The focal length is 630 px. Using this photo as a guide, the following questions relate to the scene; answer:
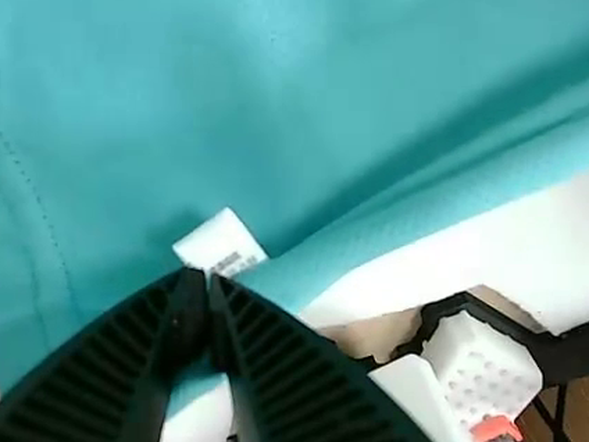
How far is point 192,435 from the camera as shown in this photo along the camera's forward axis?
0.855 feet

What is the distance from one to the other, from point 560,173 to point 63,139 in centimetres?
12.8

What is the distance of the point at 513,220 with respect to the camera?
0.698ft

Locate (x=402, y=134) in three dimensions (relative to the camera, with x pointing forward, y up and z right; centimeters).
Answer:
(16.2, 2.2, 2.7)

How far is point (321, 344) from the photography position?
10.8 centimetres

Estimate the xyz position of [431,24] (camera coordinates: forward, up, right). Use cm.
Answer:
(14.8, 4.6, 3.2)

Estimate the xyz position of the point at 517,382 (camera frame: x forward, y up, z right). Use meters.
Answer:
(0.260, -0.064, 0.087)

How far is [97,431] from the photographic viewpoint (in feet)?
0.286

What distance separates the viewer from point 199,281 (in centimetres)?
13.3

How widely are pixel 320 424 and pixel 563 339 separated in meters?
0.212

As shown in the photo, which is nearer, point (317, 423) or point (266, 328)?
point (317, 423)

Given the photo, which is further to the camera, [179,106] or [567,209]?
[567,209]

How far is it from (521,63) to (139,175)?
9.8 cm

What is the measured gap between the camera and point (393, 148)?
0.163 metres

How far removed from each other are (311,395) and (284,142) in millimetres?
74

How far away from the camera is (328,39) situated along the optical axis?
0.144m

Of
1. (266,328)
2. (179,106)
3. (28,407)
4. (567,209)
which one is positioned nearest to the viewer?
(28,407)

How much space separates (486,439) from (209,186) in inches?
7.05

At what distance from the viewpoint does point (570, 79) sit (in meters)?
0.166

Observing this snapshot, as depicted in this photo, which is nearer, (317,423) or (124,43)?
(317,423)

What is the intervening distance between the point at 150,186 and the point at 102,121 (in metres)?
0.021

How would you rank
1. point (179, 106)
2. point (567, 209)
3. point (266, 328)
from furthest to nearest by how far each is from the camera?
point (567, 209) > point (179, 106) > point (266, 328)

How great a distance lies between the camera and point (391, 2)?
14.3 centimetres
